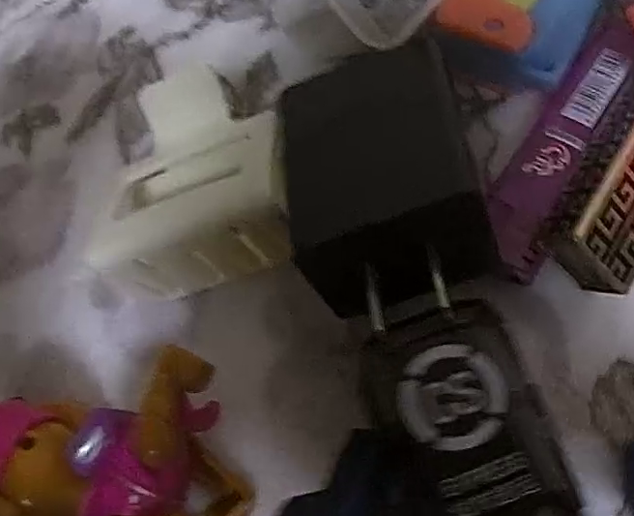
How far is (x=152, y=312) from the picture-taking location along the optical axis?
0.525ft

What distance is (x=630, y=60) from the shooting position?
0.132 metres

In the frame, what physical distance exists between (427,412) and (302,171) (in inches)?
2.13

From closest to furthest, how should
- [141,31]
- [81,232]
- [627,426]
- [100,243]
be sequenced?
[627,426], [100,243], [81,232], [141,31]

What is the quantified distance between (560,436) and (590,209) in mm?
49

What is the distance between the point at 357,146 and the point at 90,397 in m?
0.102

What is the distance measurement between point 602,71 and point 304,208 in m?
0.084

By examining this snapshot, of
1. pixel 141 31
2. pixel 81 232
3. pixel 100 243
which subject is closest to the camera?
pixel 100 243

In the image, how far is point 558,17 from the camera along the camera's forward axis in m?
0.135

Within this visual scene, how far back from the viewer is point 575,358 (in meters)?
0.119

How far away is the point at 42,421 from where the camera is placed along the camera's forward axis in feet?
0.432

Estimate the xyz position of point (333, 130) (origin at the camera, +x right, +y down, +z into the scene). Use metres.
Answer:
(0.003, -0.027, 0.124)

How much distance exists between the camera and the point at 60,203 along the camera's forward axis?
19.0 cm

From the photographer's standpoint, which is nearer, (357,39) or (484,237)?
(484,237)

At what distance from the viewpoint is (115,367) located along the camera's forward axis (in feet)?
0.518

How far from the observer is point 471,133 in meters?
0.150

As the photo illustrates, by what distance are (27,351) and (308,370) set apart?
0.097 metres

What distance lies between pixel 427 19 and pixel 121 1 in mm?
149

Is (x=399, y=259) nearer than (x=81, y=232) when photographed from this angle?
Yes

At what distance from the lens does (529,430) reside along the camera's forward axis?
0.313ft

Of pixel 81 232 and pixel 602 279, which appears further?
pixel 81 232

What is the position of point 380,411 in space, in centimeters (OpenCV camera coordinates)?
(1.1, 2.8, 10.6)

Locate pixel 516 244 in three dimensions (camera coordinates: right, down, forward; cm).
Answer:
(4.3, -0.3, 12.4)
